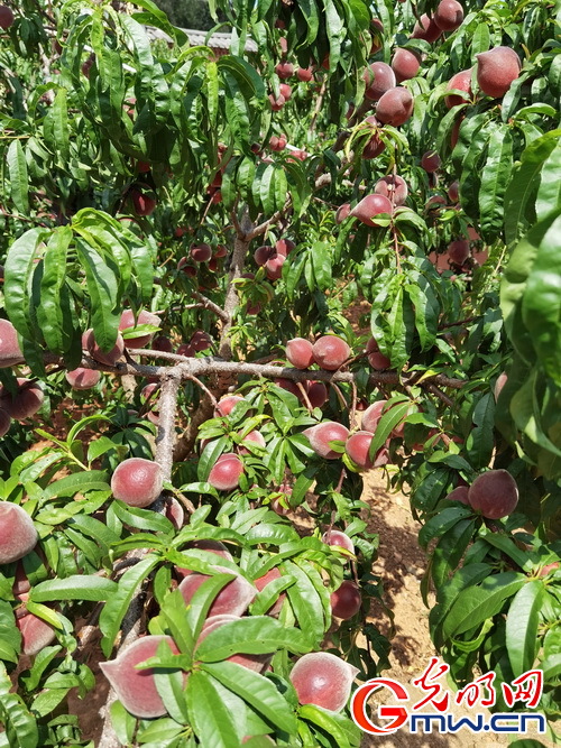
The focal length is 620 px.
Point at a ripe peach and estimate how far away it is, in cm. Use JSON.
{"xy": [136, 679], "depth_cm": 49.7}
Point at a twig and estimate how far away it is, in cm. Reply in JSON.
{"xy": [167, 422], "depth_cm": 82.9}
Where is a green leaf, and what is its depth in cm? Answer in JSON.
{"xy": [250, 639], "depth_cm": 48.7}
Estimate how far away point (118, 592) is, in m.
0.565
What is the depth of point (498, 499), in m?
0.659
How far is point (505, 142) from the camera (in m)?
0.670
